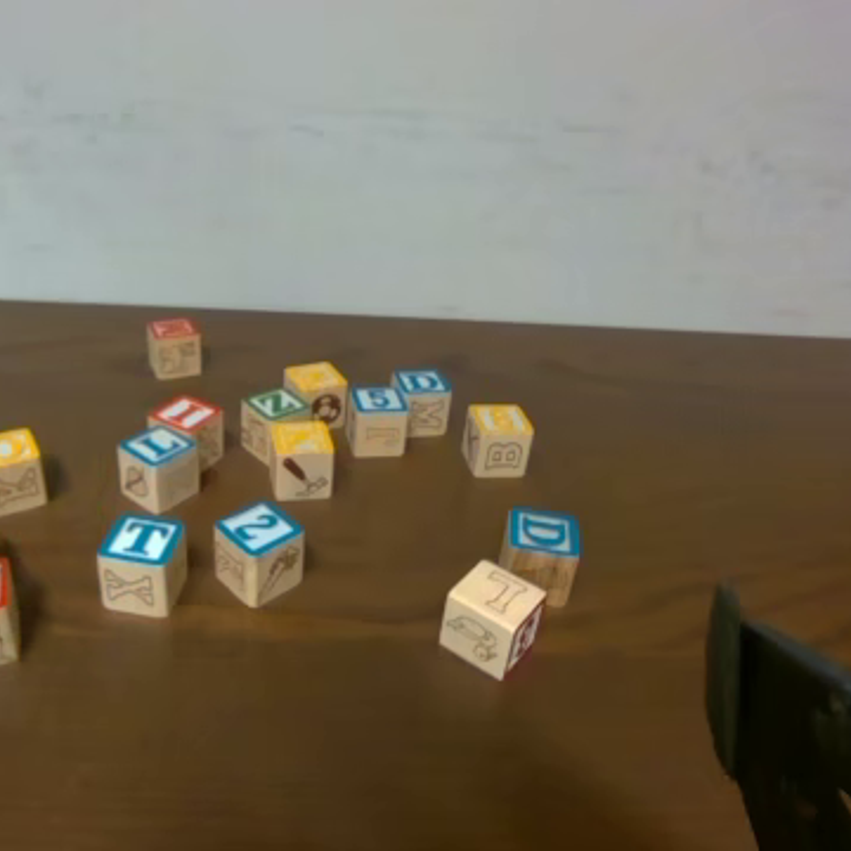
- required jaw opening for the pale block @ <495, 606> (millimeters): 38
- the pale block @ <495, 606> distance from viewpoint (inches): 12.0
